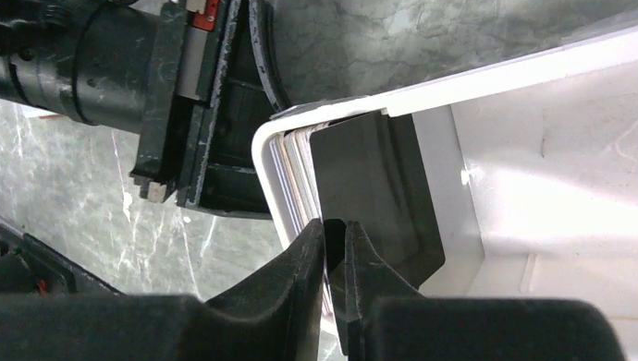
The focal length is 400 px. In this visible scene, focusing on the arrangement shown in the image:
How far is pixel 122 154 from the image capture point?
1.158 feet

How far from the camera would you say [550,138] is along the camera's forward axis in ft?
0.520

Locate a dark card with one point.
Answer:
(377, 190)

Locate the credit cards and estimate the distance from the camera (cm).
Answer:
[296,166], 16.8 cm

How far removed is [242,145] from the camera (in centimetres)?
19.3

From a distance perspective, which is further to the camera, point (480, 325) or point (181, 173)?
point (181, 173)

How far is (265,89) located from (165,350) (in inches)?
6.22

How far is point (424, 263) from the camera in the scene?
0.531ft

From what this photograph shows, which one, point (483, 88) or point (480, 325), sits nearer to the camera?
point (480, 325)

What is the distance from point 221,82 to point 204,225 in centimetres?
17.2

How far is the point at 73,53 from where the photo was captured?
6.67 inches

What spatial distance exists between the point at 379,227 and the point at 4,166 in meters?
0.554

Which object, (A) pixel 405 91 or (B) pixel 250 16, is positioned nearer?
(A) pixel 405 91

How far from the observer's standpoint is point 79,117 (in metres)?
0.186

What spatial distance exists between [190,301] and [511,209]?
0.174 m

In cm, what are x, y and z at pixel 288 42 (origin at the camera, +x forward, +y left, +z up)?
(21.8, 1.6, 7.5)

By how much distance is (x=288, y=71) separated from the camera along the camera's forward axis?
8.86 inches

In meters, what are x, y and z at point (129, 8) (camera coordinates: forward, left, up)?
(0.182, 0.083, 0.076)

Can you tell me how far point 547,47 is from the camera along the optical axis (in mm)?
149
